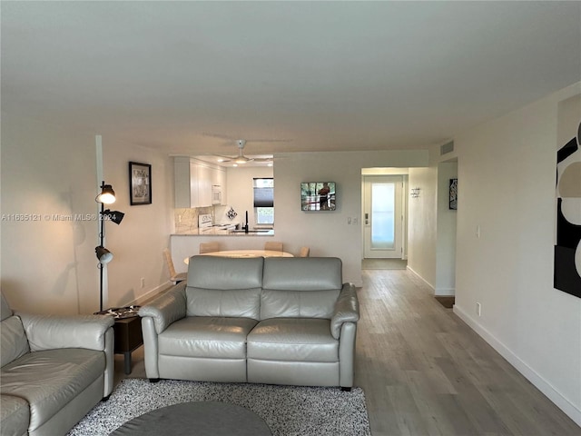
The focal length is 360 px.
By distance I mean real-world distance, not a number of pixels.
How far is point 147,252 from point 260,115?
3.36m

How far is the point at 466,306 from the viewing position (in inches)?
178

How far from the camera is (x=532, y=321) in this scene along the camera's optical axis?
309cm

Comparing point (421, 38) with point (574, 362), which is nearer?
point (421, 38)

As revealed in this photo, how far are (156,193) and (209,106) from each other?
330 centimetres

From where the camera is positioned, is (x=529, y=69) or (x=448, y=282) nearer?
(x=529, y=69)

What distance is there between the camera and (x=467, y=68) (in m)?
2.23

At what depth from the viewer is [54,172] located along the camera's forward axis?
378 cm

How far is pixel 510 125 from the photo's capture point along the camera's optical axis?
3453mm

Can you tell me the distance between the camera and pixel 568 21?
1.66 m

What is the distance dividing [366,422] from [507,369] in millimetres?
1671

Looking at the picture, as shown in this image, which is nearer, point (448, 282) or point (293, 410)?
point (293, 410)

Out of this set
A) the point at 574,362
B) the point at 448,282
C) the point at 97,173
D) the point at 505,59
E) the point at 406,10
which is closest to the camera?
the point at 406,10

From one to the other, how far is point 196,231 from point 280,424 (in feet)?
16.7

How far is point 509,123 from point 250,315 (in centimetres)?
312

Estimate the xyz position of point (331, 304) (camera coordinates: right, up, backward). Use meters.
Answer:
(0.39, -0.82, -3.39)

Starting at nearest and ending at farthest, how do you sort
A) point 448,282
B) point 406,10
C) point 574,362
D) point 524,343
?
point 406,10, point 574,362, point 524,343, point 448,282

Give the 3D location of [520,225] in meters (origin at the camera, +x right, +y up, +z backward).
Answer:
(2.10, -0.07, -3.26)

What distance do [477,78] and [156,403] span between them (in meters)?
3.30

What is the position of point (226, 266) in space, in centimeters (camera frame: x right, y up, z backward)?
(-66, -50, -370)

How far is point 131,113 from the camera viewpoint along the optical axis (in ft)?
11.0

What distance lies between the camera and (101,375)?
105 inches

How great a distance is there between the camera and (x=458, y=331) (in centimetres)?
423
